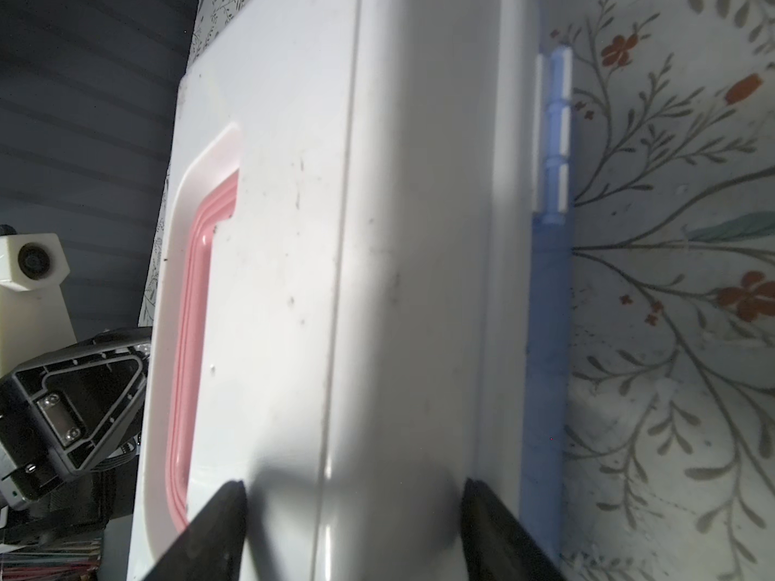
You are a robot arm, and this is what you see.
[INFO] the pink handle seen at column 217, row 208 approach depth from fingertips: 7.9 centimeters
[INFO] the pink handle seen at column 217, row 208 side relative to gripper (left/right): left
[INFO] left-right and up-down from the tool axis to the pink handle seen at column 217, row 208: left by 5.2 centimeters, up by 5.1 centimeters
